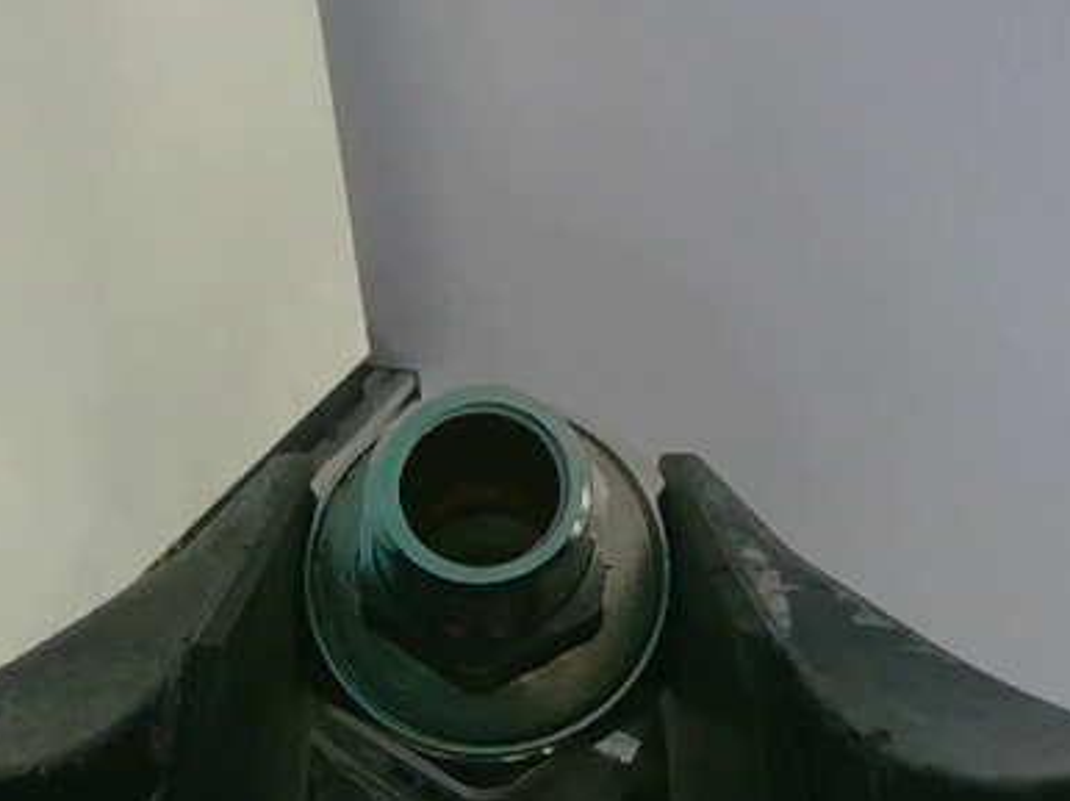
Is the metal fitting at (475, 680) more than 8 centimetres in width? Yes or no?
no
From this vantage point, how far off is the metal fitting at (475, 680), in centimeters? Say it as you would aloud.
twelve centimetres
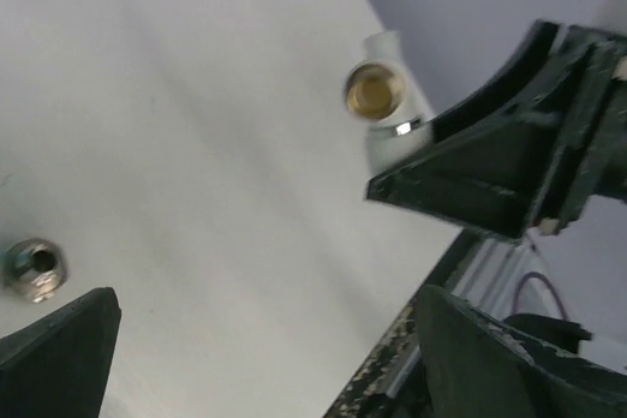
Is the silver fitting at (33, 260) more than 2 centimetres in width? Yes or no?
yes
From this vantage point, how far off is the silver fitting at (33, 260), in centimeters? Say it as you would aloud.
thirty centimetres
